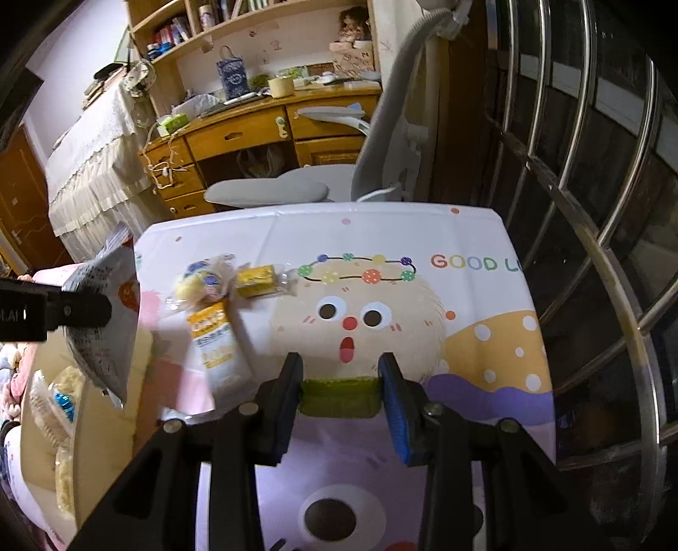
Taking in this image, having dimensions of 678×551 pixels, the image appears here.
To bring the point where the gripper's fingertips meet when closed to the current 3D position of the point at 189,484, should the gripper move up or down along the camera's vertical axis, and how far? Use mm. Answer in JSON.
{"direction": "down", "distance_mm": 20}

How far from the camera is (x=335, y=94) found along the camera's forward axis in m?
0.706

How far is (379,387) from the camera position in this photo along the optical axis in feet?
0.347

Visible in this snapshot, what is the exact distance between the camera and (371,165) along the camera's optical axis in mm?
417

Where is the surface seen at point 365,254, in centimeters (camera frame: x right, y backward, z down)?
(2.9, -29.7, -4.3)

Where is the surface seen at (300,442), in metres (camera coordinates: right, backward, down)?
(-0.032, -0.184, 0.122)

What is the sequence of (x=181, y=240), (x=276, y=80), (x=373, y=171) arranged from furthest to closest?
(x=276, y=80) → (x=373, y=171) → (x=181, y=240)

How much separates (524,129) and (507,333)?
40.0 centimetres

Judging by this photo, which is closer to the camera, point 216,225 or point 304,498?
point 304,498

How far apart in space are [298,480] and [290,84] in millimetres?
1085

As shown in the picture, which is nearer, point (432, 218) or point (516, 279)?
point (516, 279)

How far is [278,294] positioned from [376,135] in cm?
28.9

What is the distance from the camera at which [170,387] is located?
8.73 inches

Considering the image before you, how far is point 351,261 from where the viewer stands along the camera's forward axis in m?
0.293

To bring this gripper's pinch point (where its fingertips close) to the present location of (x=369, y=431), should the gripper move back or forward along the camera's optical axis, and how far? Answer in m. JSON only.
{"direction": "forward", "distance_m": 0.054}

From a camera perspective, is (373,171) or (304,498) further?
(373,171)

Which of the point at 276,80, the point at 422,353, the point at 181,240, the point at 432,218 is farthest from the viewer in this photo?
the point at 276,80

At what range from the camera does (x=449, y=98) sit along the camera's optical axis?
0.459 m

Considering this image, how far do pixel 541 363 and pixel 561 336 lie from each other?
0.504ft

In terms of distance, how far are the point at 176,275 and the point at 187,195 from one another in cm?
105.9

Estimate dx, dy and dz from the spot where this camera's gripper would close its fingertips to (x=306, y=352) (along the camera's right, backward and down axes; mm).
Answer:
(-32, -103, 19)

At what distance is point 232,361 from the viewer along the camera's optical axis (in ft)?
0.702

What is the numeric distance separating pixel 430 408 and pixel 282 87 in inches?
41.18

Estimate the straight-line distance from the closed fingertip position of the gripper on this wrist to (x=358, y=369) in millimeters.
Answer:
94

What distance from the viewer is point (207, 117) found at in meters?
0.833

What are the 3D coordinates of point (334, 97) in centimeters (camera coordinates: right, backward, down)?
(-2.2, -71.3, -67.4)

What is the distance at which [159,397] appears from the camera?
215 millimetres
